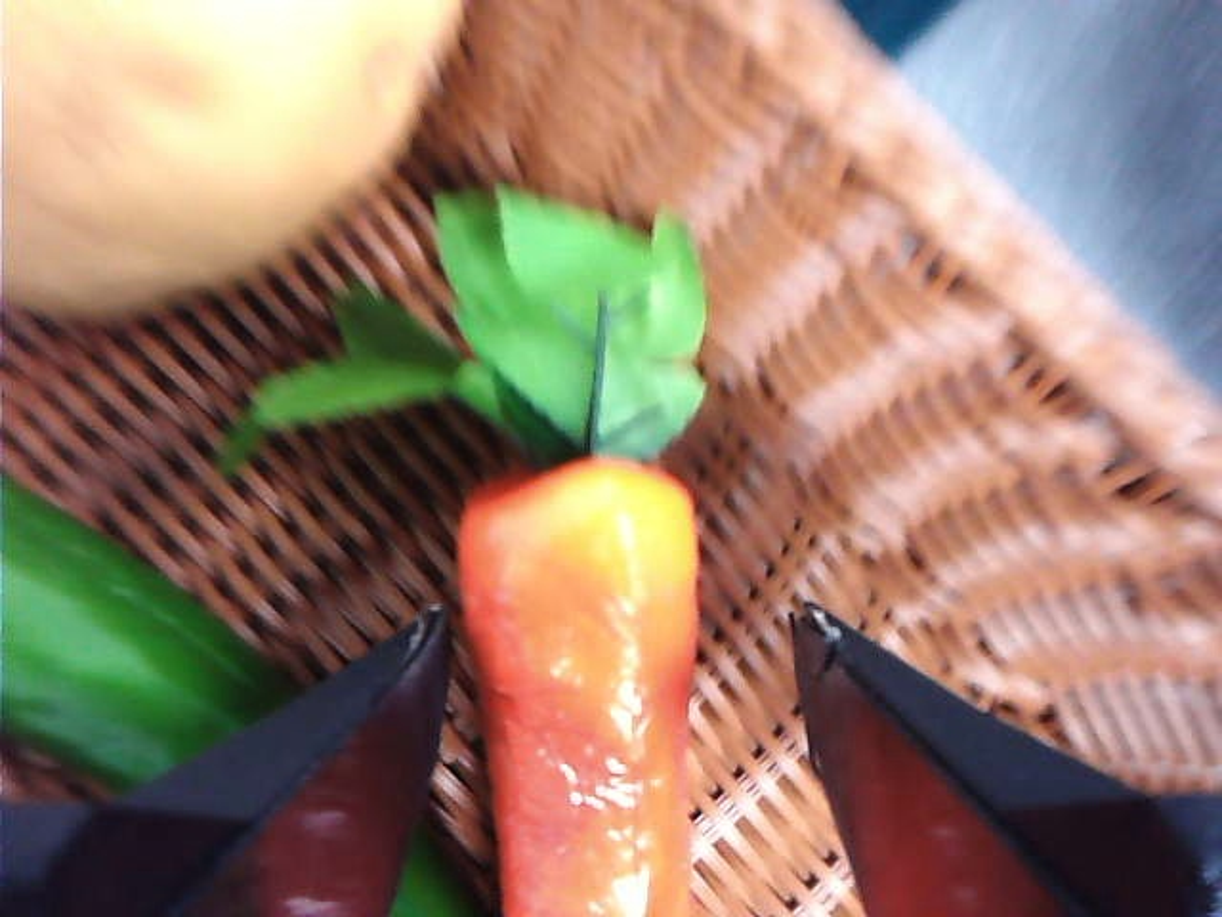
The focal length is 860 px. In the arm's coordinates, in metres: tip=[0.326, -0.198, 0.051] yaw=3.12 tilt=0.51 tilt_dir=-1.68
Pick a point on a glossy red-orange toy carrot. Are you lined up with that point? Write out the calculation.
Glossy red-orange toy carrot: pixel (577, 667)
Where the gripper would land: (624, 635)
Offset right in the picture: about -0.008 m
Offset up in the picture: about -0.004 m
Picture right, in the arm's axes = (cos(yaw), sin(yaw)) = (cos(3.12), sin(3.12)) = (-1.000, 0.022)
Picture up, in the arm's axes = (-sin(yaw), cos(yaw)) = (-0.022, -1.000)
Move = offset right * picture right + offset up * picture up = -0.008 * (-1.000, 0.022) + (-0.004) * (-0.022, -1.000) = (0.008, 0.004) m
New position = tip + move = (0.326, -0.198) + (0.008, 0.004) = (0.334, -0.194) m
Length of the move = sqrt(0.008^2 + 0.004^2) = 0.009 m
Lined up (within 0.02 m)? 0.009 < 0.02, so yes
